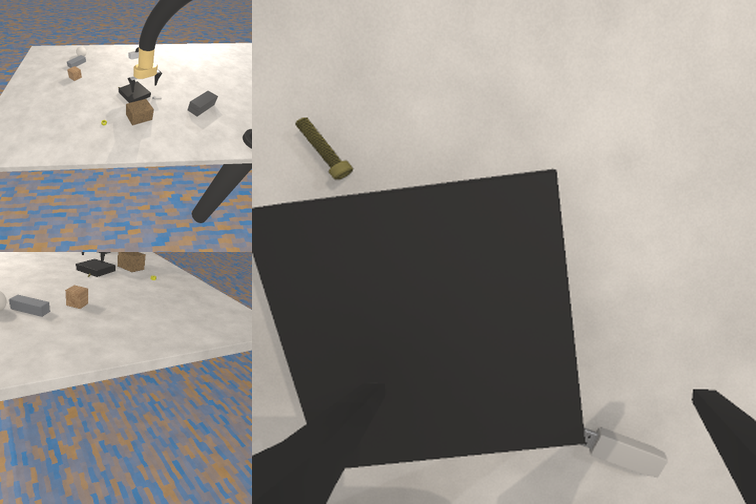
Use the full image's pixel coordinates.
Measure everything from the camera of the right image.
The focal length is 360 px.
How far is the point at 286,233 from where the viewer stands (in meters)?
0.123

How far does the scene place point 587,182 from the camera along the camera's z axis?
13.3 cm

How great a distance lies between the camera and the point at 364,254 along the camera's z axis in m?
0.122

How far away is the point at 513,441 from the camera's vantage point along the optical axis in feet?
0.444

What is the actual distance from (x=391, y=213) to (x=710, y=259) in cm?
12.0

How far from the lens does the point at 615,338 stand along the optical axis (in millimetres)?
147

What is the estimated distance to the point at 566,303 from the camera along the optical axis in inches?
4.75

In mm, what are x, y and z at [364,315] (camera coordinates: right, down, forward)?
(-47, 22, 128)

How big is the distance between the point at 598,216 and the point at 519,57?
0.207ft

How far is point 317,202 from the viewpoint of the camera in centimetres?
12.0

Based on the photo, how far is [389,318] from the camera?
0.127 meters

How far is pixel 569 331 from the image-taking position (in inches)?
4.84

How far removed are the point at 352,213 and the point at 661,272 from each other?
4.54 inches

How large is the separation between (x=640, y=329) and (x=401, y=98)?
0.423 ft

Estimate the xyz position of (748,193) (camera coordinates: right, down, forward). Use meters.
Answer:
(0.093, -0.022, 0.129)

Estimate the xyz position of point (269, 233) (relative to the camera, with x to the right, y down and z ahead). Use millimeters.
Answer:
(-76, -6, 123)
